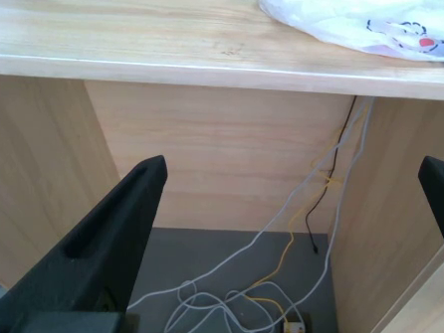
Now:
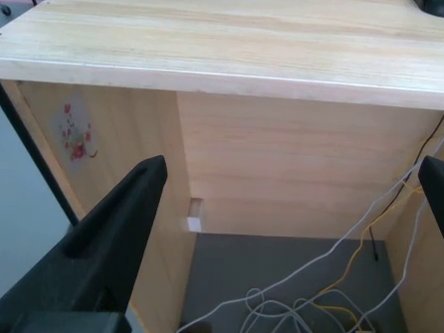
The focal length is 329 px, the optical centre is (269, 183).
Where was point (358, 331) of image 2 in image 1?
[286, 322]
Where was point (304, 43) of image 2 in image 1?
[49, 23]
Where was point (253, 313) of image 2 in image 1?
[183, 305]
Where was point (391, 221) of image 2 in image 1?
[327, 213]
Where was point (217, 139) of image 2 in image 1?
[134, 132]
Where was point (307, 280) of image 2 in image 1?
[241, 273]
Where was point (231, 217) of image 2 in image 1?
[167, 210]
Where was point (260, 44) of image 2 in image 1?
out of view
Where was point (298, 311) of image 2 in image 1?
[228, 303]
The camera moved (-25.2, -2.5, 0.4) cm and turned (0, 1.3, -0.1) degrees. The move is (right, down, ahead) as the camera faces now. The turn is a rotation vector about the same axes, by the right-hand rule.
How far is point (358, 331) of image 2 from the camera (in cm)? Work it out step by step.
Match in image 1: (286, 322)
Lens distortion: small
Corrected for the turn = (286, 322) rotated by (0, -1.3, 0.1) degrees = (278, 322)
Shift in x = 278 - 358 = -80 px
Pixels from centre = 278 - 269 = 9 px
Depth = (focal length · move right - pixels from centre · move ahead) / shift = (329 · (-25.2) - 9 · 0.4) / (-80) = (-8290.8 - 3.6) / (-80) = -8294.4 / (-80) = 103.7 cm
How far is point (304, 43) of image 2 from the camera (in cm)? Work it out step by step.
Match in image 1: (49, 23)
Lens distortion: small
Corrected for the turn = (49, 23) rotated by (0, -1.3, 0.1) degrees = (38, 20)
Shift in x = 38 - 304 = -266 px
Pixels from centre = 38 - 269 = -231 px
Depth = (focal length · move right - pixels from centre · move ahead) / shift = (329 · (-25.2) - (-231) · 0.4) / (-266) = (-8290.8 - (-92.4)) / (-266) = -8198.4 / (-266) = 30.8 cm
